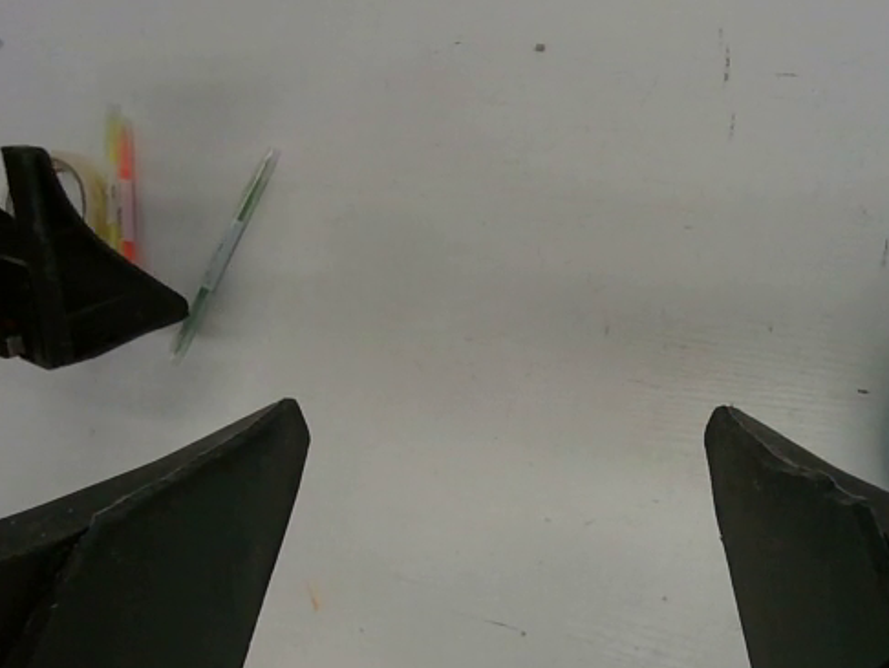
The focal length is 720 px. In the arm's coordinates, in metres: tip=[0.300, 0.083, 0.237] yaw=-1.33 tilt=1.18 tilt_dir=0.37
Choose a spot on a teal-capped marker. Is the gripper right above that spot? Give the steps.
Teal-capped marker: at (251, 196)
Going straight down, the gripper lands at: (656, 492)
Offset right in the picture ≈ -0.255 m
Offset up in the picture ≈ 0.191 m
Picture right, in the arm's axes = (cos(yaw), sin(yaw)) = (cos(-1.33), sin(-1.33)) = (0.238, -0.971)
Picture up, in the arm's axes = (-sin(yaw), cos(yaw)) = (0.971, 0.238)
Move = offset right · picture right + offset up · picture up = -0.255 · (0.238, -0.971) + 0.191 · (0.971, 0.238) = (0.125, 0.293) m
Goal = tip + move = (0.300, 0.083) + (0.125, 0.293) = (0.425, 0.376) m
Distance to move = √(0.125² + 0.293²) = 0.319 m
Lined up (within 0.02 m)? 0.319 ≥ 0.02, so no
